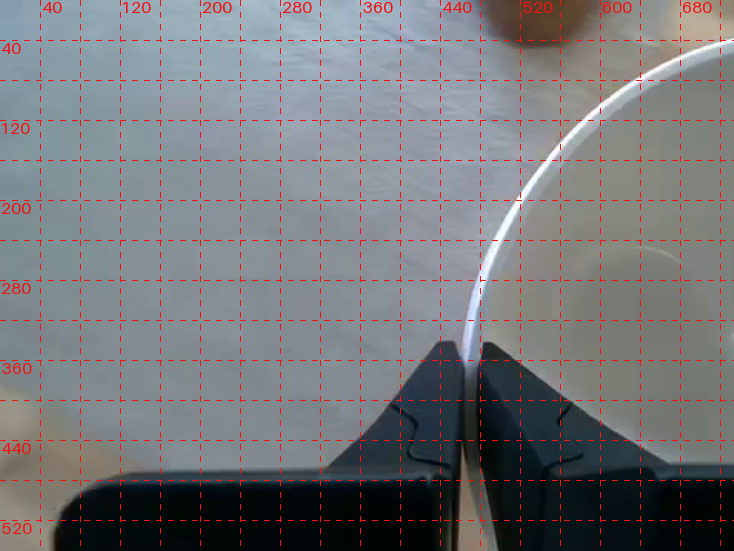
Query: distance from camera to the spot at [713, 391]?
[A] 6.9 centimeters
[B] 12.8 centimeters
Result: B
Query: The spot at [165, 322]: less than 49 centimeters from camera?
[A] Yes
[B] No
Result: A
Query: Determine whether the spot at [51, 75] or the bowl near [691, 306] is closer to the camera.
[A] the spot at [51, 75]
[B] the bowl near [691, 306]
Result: B
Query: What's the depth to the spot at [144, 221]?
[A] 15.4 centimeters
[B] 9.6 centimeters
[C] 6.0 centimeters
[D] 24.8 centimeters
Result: D
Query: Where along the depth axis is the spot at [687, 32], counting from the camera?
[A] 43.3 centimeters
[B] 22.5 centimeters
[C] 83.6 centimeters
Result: B
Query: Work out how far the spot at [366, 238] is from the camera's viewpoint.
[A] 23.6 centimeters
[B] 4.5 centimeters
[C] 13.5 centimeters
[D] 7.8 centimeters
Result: A
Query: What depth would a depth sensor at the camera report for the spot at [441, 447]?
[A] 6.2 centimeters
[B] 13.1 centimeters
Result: A
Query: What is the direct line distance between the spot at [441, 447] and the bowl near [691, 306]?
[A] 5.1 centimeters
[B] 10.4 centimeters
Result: B
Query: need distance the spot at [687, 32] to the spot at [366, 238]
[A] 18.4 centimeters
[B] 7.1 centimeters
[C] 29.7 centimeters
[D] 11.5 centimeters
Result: A
